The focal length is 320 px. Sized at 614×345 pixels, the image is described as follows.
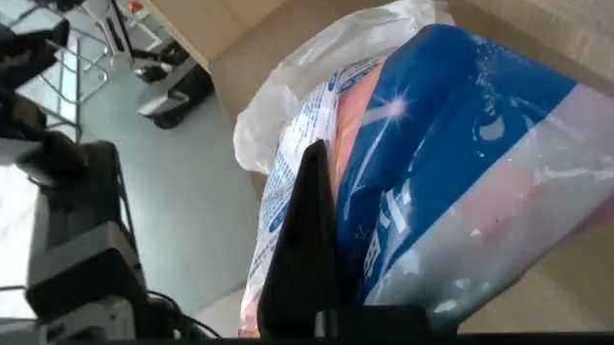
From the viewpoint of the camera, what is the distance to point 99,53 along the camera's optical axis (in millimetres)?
2824

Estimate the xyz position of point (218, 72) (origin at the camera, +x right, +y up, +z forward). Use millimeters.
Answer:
(-204, 231, 736)

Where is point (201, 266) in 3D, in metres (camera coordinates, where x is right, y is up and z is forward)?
(-0.460, -0.412, 1.397)

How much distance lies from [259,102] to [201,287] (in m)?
1.11

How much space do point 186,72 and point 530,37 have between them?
1.66 metres

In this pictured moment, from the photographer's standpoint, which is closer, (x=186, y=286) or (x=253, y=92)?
(x=253, y=92)

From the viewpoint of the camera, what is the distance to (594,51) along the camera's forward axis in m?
0.34

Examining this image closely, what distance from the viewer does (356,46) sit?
50.6 centimetres

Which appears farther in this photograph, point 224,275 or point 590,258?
point 224,275

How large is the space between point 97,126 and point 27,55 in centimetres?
216.9

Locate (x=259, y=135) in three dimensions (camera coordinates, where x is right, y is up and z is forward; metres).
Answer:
(-0.070, 0.054, 0.474)

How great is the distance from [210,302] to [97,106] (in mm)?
1997

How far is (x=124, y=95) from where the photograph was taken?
2385mm

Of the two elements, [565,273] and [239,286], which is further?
[239,286]

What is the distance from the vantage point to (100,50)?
2.84m

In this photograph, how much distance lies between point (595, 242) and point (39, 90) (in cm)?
326.9

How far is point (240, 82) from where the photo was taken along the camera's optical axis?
68.3 cm

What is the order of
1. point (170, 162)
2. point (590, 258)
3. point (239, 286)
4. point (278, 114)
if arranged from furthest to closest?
1. point (170, 162)
2. point (239, 286)
3. point (278, 114)
4. point (590, 258)

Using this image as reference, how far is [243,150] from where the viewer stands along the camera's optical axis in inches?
19.40

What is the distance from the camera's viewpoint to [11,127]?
45.2 centimetres

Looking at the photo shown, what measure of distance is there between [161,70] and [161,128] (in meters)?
0.33

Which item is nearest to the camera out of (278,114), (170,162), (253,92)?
(278,114)

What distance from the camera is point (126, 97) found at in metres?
2.35
